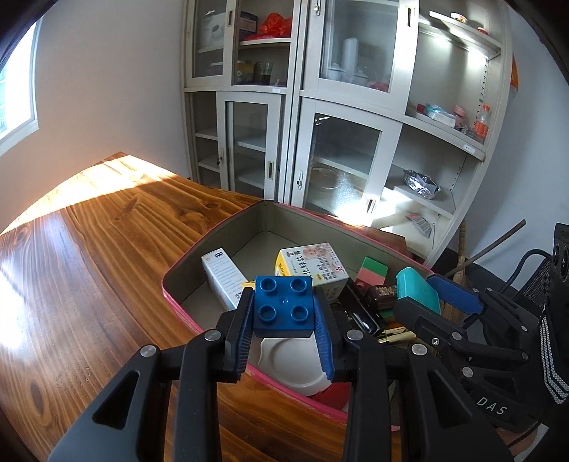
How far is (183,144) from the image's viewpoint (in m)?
1.337

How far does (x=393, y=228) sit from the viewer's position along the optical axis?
1032 mm

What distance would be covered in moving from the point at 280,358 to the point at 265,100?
1043mm

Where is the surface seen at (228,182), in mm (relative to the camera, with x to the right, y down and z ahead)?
(-341, -356, 1367)

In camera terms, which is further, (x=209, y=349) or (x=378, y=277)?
(x=378, y=277)

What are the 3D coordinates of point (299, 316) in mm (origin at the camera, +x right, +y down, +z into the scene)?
(9, 39, 103)

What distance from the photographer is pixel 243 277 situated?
19.5 centimetres

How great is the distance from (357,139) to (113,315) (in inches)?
37.13

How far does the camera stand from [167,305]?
0.700ft

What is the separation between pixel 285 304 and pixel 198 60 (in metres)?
1.503

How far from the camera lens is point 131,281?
8.98 inches

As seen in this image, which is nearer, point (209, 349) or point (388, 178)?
point (209, 349)

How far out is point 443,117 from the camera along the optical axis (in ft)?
1.827

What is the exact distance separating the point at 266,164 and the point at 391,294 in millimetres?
1033

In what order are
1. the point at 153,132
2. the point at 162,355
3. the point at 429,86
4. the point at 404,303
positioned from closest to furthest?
the point at 162,355
the point at 404,303
the point at 429,86
the point at 153,132

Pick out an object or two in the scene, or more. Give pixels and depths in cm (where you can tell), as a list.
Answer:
- open pink tin [185,312]
- narrow white carton [222,280]: 18.9 cm
- white round dish [288,362]: 15.4 cm
- wooden table [89,248]
- blue four-stud building brick [283,307]: 10.5 cm

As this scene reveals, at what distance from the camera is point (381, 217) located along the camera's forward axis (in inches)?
42.87

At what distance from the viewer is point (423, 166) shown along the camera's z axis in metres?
0.942
